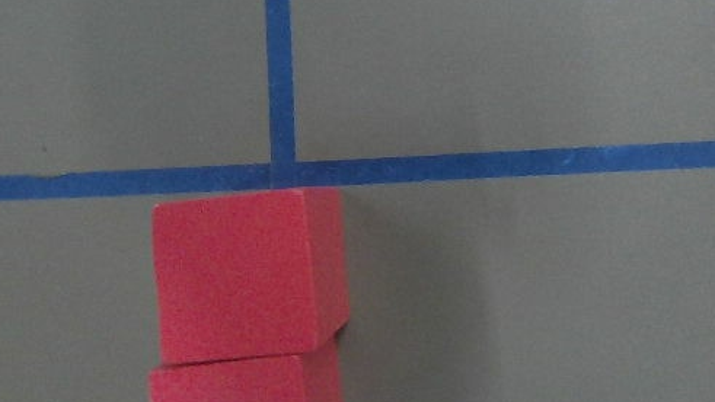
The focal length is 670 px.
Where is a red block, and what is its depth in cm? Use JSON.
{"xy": [249, 265], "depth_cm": 21.2}
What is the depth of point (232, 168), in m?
0.264
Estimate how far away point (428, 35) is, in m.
0.264
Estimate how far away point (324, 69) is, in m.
0.265
